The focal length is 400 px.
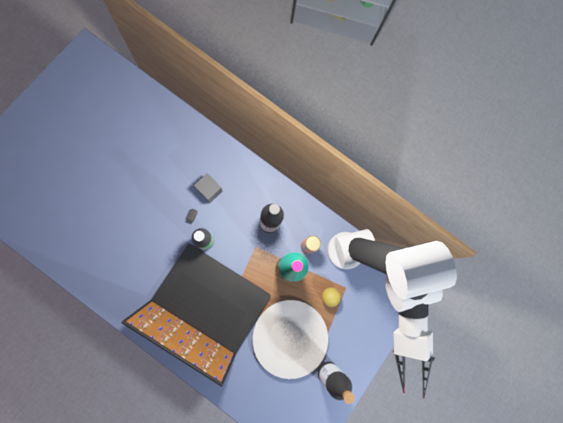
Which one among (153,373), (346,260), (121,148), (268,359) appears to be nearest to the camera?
(346,260)

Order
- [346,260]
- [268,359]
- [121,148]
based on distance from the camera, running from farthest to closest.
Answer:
[121,148], [268,359], [346,260]

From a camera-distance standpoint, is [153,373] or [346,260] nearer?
[346,260]

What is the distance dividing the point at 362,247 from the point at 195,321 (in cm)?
64.2

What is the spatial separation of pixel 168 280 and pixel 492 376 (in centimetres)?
190.7

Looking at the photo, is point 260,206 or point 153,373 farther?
point 153,373

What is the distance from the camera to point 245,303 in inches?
55.25

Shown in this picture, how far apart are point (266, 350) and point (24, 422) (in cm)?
150.4

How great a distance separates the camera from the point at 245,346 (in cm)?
139.2

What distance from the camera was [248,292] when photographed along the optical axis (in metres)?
1.41

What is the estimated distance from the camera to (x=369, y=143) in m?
2.40

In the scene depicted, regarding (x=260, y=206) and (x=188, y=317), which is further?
(x=260, y=206)

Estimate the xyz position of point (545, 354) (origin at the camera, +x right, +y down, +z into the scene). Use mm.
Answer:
(1505, 811, 2274)

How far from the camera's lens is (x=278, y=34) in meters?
2.47

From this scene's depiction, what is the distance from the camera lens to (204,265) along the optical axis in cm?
141.3

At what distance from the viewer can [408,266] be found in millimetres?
816

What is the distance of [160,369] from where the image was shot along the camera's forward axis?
2101mm

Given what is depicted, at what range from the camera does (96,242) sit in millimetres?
1410

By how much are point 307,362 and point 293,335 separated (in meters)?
0.10

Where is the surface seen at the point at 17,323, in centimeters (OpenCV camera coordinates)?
(-137.8, 58.2, 208.3)

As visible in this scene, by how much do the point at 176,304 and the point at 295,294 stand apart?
1.362 feet

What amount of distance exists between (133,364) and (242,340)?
1022 mm

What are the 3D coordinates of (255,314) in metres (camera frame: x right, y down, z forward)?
(-0.090, 0.361, 1.400)
